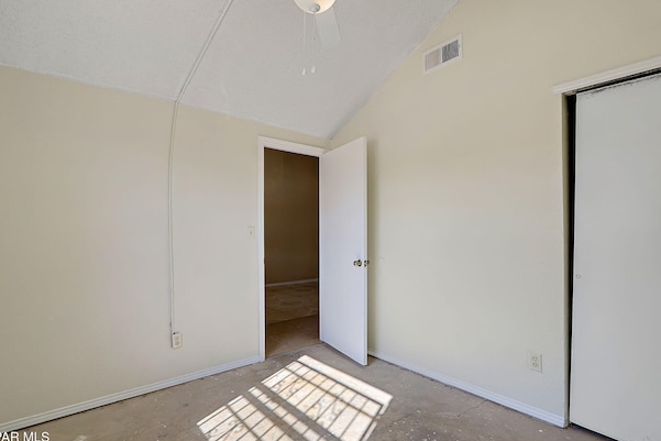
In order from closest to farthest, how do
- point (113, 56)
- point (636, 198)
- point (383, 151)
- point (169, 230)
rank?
point (636, 198)
point (113, 56)
point (169, 230)
point (383, 151)

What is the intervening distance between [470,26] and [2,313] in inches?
143

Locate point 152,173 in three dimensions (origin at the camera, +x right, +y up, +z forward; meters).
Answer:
(-1.36, 0.36, 2.32)

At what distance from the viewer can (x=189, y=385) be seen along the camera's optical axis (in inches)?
94.9

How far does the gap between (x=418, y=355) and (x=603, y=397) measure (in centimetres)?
119

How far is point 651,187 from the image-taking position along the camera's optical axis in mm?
1640

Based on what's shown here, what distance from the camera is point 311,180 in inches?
288

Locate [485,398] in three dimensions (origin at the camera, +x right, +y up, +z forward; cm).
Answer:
(111, -128, 221)

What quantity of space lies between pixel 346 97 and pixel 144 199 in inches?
77.7

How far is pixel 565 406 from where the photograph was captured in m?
1.89

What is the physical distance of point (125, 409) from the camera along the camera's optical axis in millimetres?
2062

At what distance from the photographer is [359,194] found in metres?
2.83

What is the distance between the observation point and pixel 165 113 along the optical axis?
240cm

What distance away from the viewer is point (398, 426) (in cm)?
190

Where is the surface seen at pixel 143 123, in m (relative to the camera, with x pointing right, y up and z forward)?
(-1.41, 0.73, 2.30)

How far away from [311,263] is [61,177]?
5.65m

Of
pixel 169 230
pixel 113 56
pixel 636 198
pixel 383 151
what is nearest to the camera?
pixel 636 198

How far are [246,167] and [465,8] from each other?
2.14 metres

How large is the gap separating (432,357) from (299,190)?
5187 mm

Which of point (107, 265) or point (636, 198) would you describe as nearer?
point (636, 198)

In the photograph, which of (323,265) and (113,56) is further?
(323,265)

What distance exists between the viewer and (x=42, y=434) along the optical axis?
70.8 inches
